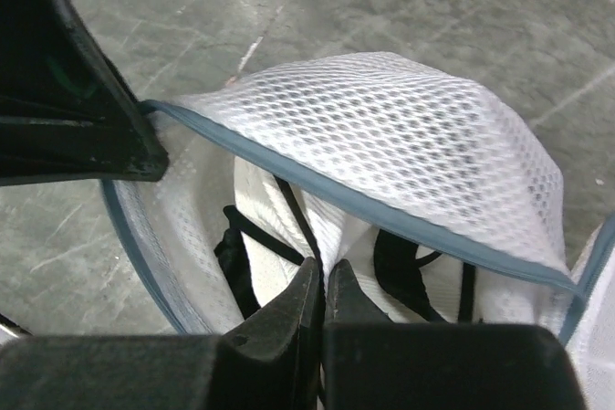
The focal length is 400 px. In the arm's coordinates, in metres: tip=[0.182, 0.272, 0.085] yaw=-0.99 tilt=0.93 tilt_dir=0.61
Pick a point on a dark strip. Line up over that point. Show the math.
Dark strip: pixel (239, 221)
Going straight down, the gripper lands at: (341, 257)
Offset right in the picture ≈ -0.036 m
Offset up in the picture ≈ 0.018 m
Picture right, in the arm's axes = (cos(yaw), sin(yaw)) = (cos(-0.99), sin(-0.99)) = (0.549, -0.836)
Picture up, in the arm's axes = (-sin(yaw), cos(yaw)) = (0.836, 0.549)
Move = offset right × picture right + offset up × picture up = -0.036 × (0.549, -0.836) + 0.018 × (0.836, 0.549) = (-0.005, 0.040) m
Goal = tip + move = (0.182, 0.272) + (-0.005, 0.040) = (0.177, 0.312) m
Distance to move = √((-0.005)² + 0.040²) = 0.040 m
Lined up before moving (within 0.02 m)? 0.040 ≥ 0.02, so no
